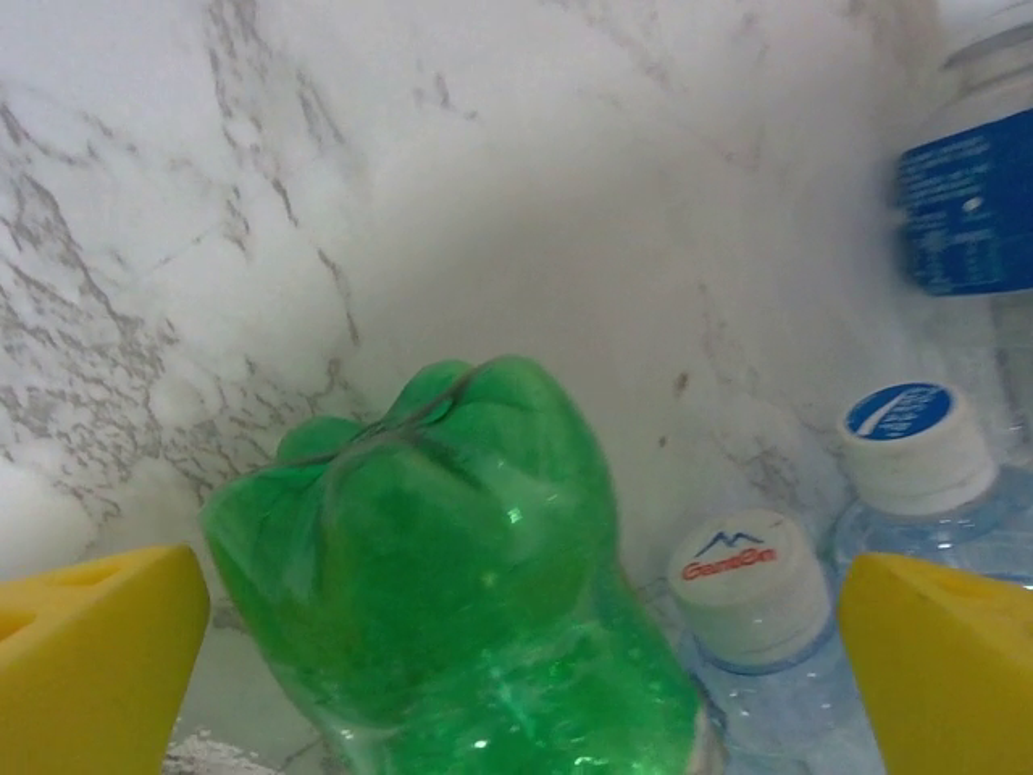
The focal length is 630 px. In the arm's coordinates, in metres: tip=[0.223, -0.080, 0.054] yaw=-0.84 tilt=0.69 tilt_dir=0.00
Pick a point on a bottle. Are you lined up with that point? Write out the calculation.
Bottle: pixel (762, 646)
Spot straight below the gripper: (418, 518)
Offset right in the picture ≈ 0.062 m
Offset up in the picture ≈ -0.025 m
Picture right, in the arm's axes = (cos(yaw), sin(yaw)) = (cos(-0.84), sin(-0.84)) = (0.667, -0.745)
Picture up, in the arm's axes = (-sin(yaw), cos(yaw)) = (0.745, 0.667)
Move = offset right · picture right + offset up · picture up = 0.062 · (0.667, -0.745) + (-0.025) · (0.745, 0.667) = (0.023, -0.063) m
Target = tip + move = (0.223, -0.080) + (0.023, -0.063) = (0.246, -0.143) m
Length of the move = √(0.023² + (-0.063)²) = 0.067 m
Lined up (within 0.02 m)? 0.067 ≥ 0.02, so no
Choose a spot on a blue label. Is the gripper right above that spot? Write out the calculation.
Blue label: pixel (901, 410)
Spot straight below the gripper: (418, 518)
Offset right in the picture ≈ 0.113 m
Offset up in the picture ≈ 0.023 m
Picture right, in the arm's axes = (cos(yaw), sin(yaw)) = (cos(-0.84), sin(-0.84)) = (0.667, -0.745)
Picture up, in the arm's axes = (-sin(yaw), cos(yaw)) = (0.745, 0.667)
Move = offset right · picture right + offset up · picture up = 0.113 · (0.667, -0.745) + 0.023 · (0.745, 0.667) = (0.093, -0.069) m
Target = tip + move = (0.223, -0.080) + (0.093, -0.069) = (0.316, -0.149) m
Length of the move = √(0.093² + (-0.069)²) = 0.116 m
Lined up (within 0.02 m)? 0.116 ≥ 0.02, so no
